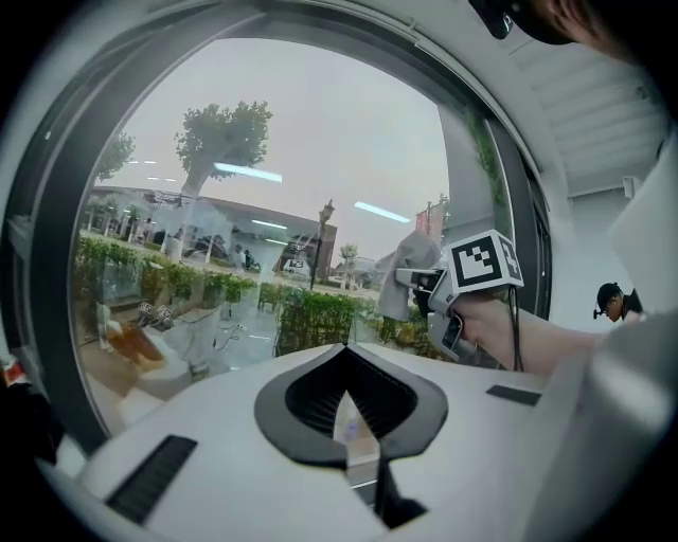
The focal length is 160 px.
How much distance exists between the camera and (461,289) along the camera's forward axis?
156 mm

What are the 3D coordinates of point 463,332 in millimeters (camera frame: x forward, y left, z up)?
(171, -162, -89)

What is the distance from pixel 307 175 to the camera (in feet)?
1.325

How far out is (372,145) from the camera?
463 millimetres

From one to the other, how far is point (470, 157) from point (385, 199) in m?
0.699

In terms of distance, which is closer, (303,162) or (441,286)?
(441,286)

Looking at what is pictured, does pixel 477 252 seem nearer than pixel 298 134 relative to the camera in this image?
Yes

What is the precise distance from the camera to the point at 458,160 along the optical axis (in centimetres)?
58.7

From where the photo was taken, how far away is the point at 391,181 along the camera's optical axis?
0.480 metres

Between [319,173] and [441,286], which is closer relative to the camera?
[441,286]

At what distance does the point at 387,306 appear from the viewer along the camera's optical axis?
0.285 m

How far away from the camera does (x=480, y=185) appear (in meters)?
0.625

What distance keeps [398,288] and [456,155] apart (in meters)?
0.800

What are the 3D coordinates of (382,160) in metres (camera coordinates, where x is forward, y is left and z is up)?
(0.472, -0.143, 0.358)

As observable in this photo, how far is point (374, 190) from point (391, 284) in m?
0.320

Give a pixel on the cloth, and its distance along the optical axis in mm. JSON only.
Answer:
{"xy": [396, 292], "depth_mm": 289}

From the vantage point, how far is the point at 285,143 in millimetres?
390

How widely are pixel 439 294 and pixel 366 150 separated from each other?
499 mm
